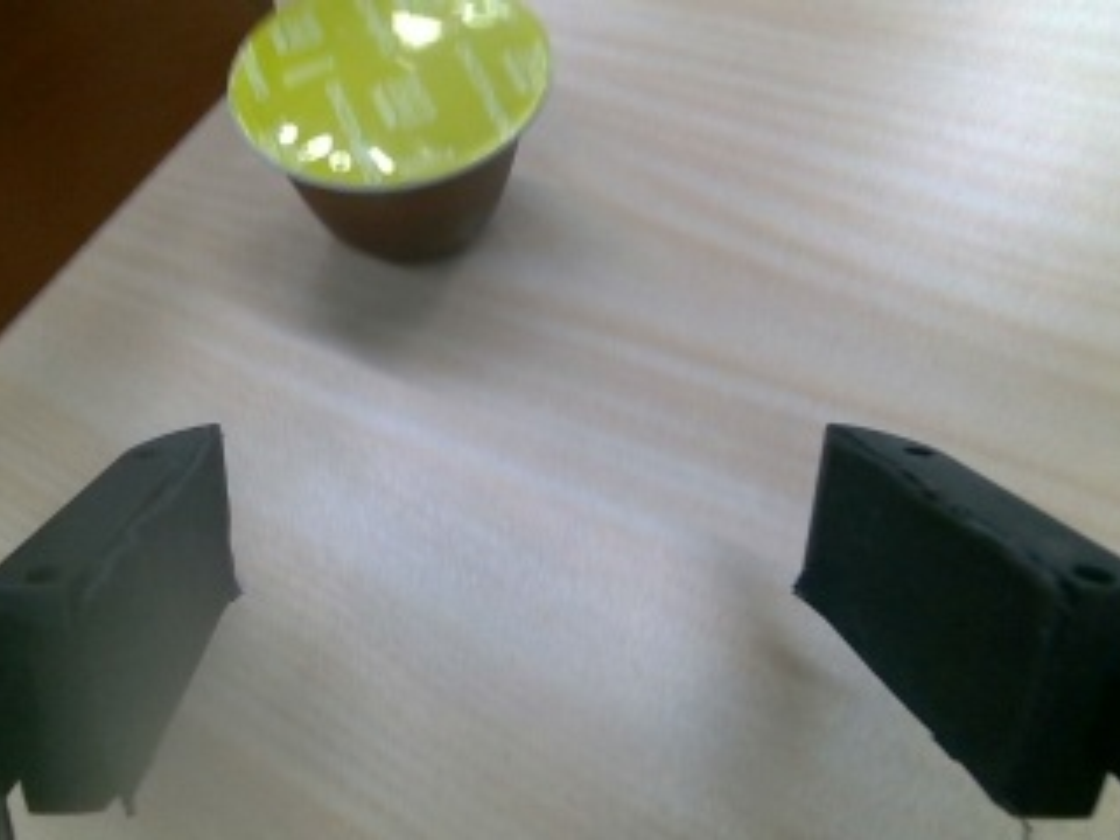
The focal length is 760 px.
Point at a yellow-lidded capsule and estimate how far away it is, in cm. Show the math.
Location: (400, 106)
Opposite edges: (243, 131), (523, 131)
Span in pixels = 523 − 243 = 280 px
Real span ≈ 4.3 cm
Distance = focal length × real span / span in pixels = 760 × 4.3 / 280 = 11.7 cm
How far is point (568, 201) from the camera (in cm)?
15.3
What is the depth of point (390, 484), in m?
0.128
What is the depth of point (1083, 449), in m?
0.121
